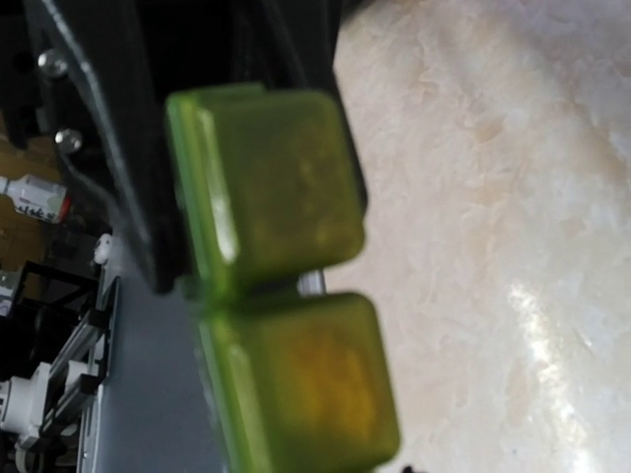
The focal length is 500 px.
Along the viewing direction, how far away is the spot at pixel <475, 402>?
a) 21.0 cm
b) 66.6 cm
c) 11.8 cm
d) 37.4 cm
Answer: a
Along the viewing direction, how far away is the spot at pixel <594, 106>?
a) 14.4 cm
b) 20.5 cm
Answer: b
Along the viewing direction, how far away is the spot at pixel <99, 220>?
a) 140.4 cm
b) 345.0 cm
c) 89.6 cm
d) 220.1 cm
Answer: c
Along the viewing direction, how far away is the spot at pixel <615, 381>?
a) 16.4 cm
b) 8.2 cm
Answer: a
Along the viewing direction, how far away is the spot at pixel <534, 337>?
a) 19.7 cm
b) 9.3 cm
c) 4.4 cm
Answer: a
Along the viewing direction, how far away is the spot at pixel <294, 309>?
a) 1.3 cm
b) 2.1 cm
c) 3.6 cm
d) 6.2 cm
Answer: d
